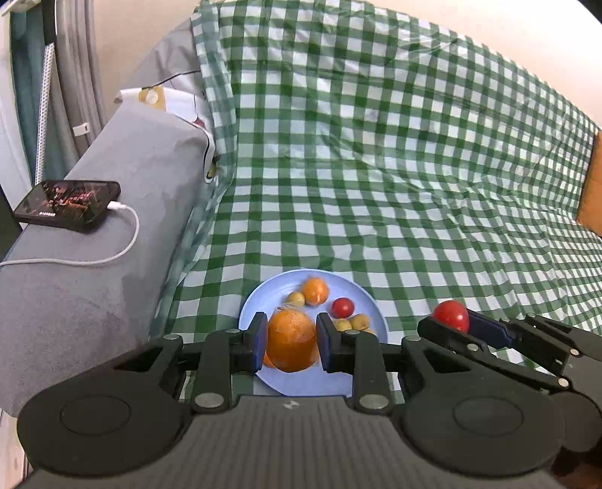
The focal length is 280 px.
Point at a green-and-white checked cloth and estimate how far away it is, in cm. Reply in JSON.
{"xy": [400, 158], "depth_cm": 64.6}
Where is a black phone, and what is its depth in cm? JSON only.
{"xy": [70, 204], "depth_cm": 23.9}
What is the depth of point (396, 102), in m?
0.573
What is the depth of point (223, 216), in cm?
50.6
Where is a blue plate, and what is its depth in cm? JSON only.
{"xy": [312, 381], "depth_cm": 31.4}
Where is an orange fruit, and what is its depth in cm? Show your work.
Position in the image: (314, 289)
Edges: (309, 278), (321, 304)
Span in pixels = √((321 − 309)² + (304 − 278)²) = 29 px
True span ≈ 3.9 cm
Distance from the camera = focal length × true span / span in pixels = 280 × 3.9 / 29 = 37.7 cm
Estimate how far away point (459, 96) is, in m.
0.553
